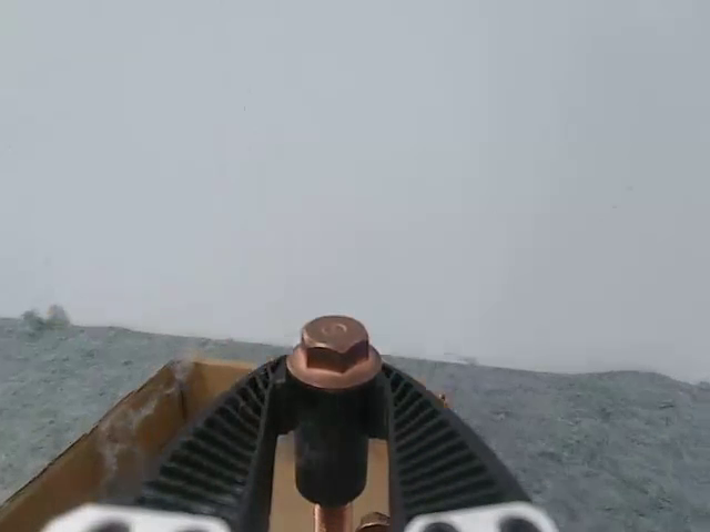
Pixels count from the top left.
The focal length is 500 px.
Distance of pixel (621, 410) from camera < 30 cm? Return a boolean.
false
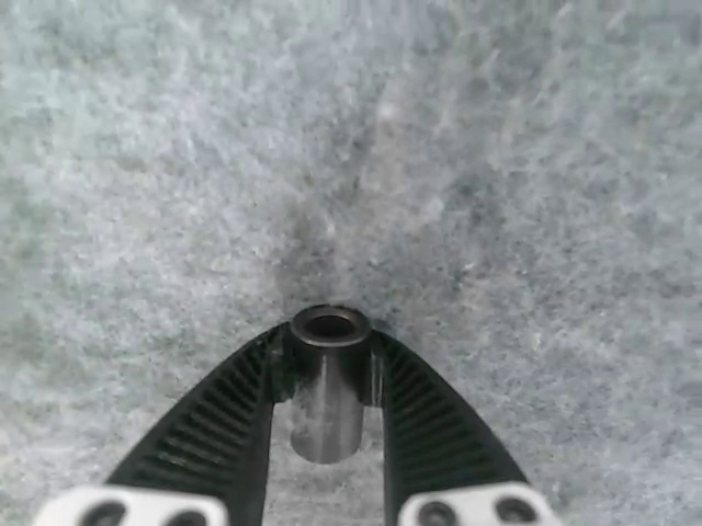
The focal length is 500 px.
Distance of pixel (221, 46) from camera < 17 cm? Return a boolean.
true
